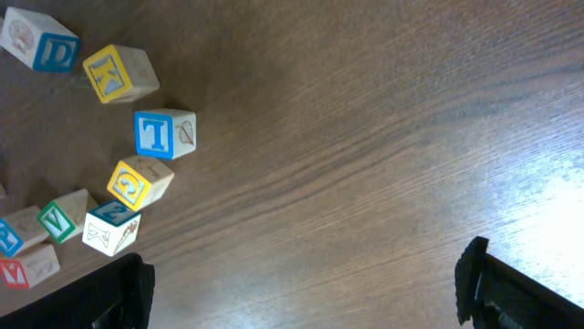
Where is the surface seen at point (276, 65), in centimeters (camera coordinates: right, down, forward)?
(-0.9, -6.8, 20.4)

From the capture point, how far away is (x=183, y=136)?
0.702ft

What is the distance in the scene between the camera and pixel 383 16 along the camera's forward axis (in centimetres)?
18.3

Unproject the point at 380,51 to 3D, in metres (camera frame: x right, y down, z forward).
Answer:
(0.058, -0.071, 0.188)

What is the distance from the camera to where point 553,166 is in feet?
0.59

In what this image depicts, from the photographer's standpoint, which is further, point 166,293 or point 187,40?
point 166,293

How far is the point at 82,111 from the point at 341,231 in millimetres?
238

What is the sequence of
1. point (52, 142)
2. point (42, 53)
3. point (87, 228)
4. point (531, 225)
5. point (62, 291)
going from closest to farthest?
point (62, 291)
point (531, 225)
point (42, 53)
point (87, 228)
point (52, 142)

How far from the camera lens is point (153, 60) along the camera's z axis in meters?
0.22

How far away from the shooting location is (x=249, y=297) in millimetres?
259

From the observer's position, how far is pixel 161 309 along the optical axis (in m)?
0.29

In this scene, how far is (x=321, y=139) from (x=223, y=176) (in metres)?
0.08

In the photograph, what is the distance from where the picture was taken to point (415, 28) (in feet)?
0.59

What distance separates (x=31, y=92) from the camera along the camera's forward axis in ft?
0.85

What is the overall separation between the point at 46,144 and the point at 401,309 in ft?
1.11

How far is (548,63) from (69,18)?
33.4cm

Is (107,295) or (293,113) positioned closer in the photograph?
(107,295)

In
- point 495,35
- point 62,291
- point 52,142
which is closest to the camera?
point 62,291

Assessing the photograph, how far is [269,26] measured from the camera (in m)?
0.20

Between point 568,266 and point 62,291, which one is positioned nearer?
point 62,291

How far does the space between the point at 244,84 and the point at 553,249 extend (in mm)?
236

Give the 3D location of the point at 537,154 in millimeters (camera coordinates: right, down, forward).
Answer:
(154, -5, 182)

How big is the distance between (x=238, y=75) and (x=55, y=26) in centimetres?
14.5
